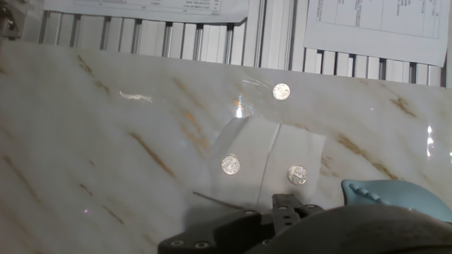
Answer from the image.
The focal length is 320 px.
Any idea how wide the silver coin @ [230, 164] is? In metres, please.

0.023 meters

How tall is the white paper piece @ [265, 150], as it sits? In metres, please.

0.053 meters

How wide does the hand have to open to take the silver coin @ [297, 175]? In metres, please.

0.024 meters

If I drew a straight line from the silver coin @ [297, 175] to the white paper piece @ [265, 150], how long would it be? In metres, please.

0.051 meters

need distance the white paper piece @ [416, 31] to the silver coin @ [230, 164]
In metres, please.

0.341 meters

